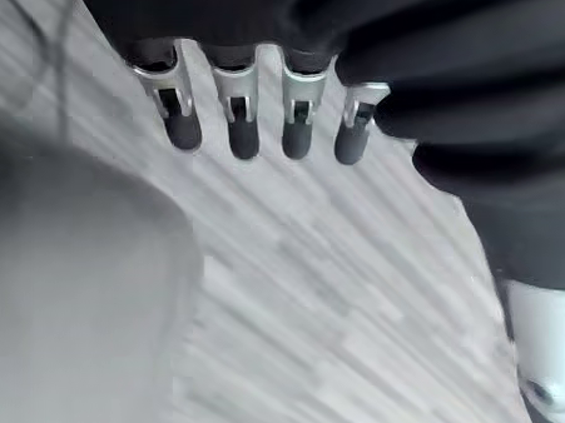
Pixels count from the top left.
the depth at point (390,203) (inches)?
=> Roughly 32.4in.
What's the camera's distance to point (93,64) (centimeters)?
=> About 53.3cm from the camera.
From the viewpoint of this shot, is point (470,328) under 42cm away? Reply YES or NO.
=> NO
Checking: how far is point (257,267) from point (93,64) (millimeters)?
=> approx 399mm
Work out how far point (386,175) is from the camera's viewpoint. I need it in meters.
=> About 0.818m.
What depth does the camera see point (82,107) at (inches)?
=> Roughly 20.7in from the viewpoint.
